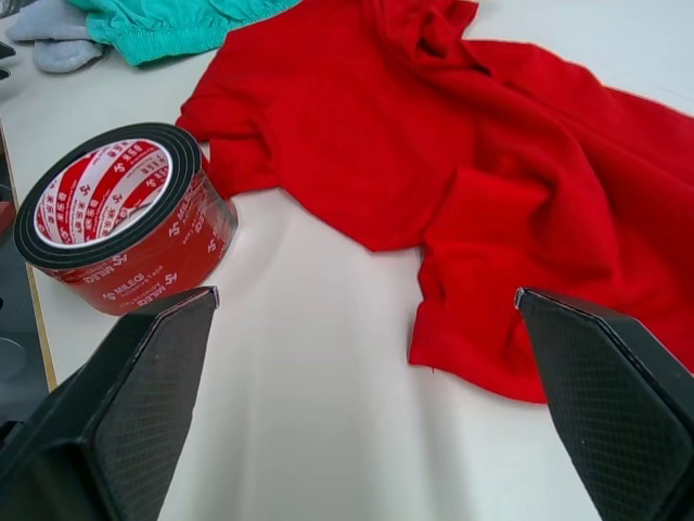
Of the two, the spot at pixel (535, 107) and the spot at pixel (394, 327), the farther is the spot at pixel (535, 107).
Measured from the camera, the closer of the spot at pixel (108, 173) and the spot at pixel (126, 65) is the spot at pixel (108, 173).
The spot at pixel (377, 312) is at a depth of 207 mm.
